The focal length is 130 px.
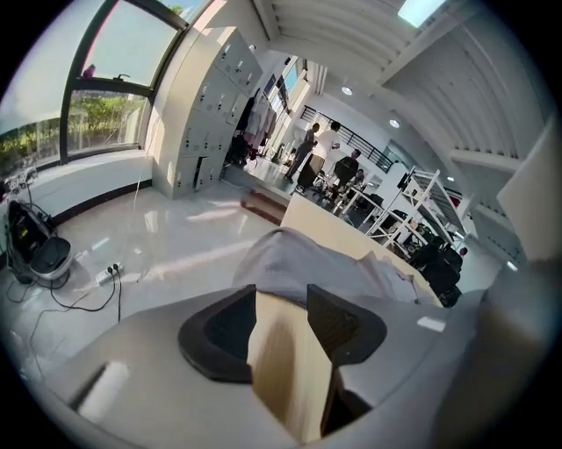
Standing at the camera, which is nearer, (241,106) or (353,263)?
(353,263)

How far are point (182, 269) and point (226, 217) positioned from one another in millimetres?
825

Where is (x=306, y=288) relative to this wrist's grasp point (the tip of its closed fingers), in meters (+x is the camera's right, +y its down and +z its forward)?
(0.025, 0.028, 0.040)

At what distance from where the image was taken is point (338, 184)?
293.2 centimetres

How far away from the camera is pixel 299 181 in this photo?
2.847m

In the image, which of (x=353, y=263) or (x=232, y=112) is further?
(x=232, y=112)

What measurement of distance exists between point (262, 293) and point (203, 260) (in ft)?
3.294

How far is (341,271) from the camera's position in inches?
8.36

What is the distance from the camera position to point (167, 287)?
2.095 ft

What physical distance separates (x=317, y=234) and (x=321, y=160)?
2.768m

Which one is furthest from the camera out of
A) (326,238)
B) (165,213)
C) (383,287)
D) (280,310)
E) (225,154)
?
(225,154)

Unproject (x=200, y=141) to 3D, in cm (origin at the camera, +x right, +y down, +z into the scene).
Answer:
(-83.1, -86.0, 116.1)

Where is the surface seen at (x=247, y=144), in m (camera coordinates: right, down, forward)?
(-0.625, -1.544, 2.359)

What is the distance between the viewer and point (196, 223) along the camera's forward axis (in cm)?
119.4

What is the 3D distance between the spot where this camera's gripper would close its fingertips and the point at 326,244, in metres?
0.218

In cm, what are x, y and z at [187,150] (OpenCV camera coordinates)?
(-90.7, -71.6, 106.7)

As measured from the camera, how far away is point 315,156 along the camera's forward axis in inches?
102.08

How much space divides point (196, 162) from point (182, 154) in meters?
0.259

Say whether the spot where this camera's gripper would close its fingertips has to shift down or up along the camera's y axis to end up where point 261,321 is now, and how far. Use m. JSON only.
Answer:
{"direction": "down", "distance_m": 0.038}

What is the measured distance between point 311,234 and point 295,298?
18.8 cm

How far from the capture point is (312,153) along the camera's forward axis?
8.699ft

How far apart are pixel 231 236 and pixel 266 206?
86.9 centimetres

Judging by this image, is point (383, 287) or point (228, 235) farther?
point (228, 235)

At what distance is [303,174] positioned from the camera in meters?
2.785

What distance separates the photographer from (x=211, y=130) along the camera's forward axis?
1.201m

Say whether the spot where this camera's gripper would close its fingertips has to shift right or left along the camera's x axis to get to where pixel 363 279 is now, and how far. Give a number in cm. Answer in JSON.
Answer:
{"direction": "right", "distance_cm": 16.4}

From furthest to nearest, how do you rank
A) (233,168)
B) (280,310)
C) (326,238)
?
(233,168)
(326,238)
(280,310)
